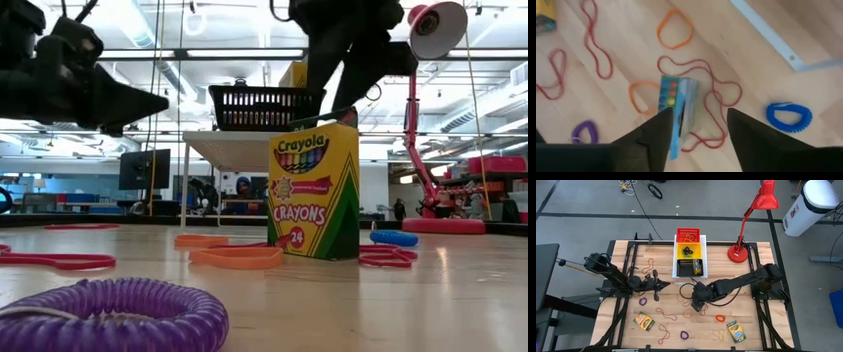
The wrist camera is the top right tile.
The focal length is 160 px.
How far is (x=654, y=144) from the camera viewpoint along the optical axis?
66 mm

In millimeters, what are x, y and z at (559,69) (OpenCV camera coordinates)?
(-232, -33, 279)

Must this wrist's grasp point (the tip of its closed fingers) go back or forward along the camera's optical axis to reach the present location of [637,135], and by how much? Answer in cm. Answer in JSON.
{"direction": "back", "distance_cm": 4.4}

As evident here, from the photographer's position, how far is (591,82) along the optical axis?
268 mm

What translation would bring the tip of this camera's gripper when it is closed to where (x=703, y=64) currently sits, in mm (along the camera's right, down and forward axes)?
(13, -54, 129)

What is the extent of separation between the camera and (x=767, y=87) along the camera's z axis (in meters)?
0.22

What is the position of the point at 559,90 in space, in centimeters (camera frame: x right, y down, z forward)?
(-23.3, 0.5, 27.9)

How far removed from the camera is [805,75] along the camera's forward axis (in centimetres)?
21.5

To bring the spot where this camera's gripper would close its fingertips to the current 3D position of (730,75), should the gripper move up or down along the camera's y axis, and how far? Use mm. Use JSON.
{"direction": "up", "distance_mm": 36}

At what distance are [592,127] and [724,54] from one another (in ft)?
0.82

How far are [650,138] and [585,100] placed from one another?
26.3cm

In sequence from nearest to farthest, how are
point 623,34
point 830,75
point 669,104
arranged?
point 669,104, point 830,75, point 623,34

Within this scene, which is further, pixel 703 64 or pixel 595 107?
pixel 595 107

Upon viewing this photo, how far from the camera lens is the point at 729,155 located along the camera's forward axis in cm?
23.1

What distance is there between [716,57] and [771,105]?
105mm

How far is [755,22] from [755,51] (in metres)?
0.04

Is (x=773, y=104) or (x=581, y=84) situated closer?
(x=773, y=104)

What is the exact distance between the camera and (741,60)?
0.752 ft

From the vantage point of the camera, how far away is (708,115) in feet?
0.78

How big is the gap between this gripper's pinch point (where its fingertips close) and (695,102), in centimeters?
12.6

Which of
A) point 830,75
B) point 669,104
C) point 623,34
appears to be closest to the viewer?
point 669,104

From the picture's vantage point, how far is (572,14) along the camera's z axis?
275 millimetres

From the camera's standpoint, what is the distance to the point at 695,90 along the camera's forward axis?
8.99 inches

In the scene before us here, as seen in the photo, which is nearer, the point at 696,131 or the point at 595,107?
the point at 696,131

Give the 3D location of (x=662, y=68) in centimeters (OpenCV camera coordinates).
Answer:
(-4.1, -3.0, 24.8)

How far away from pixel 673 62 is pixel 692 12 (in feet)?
0.28

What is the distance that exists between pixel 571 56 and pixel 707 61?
24.0 cm
